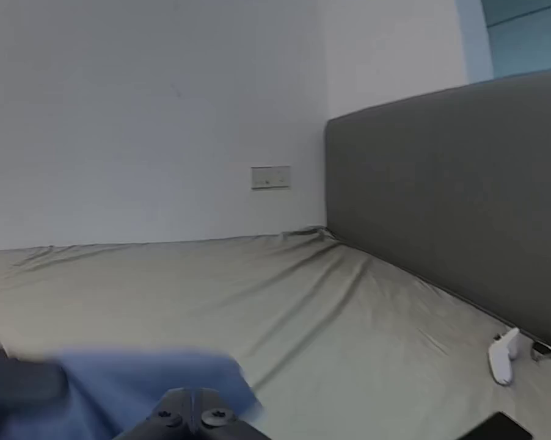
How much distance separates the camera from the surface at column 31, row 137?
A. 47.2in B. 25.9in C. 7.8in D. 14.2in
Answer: A.
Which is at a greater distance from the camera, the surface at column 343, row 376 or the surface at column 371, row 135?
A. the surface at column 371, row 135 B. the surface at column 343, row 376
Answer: A.
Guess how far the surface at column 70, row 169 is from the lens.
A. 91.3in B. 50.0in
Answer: B.
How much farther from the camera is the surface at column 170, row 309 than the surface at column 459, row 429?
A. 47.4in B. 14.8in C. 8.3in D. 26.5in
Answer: B.
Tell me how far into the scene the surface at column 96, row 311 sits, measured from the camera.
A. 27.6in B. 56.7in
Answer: A.
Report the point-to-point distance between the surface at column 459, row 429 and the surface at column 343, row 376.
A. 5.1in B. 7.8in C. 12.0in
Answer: B.
